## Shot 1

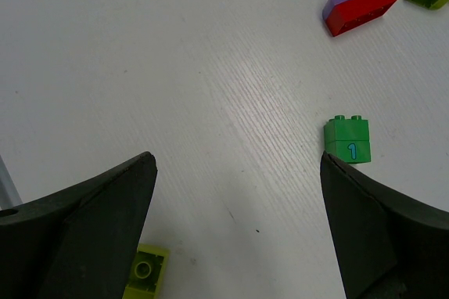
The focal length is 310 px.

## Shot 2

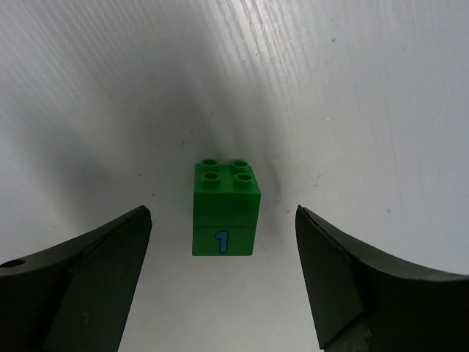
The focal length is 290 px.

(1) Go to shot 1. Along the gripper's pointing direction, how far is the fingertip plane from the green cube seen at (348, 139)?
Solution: Approximately 81 mm.
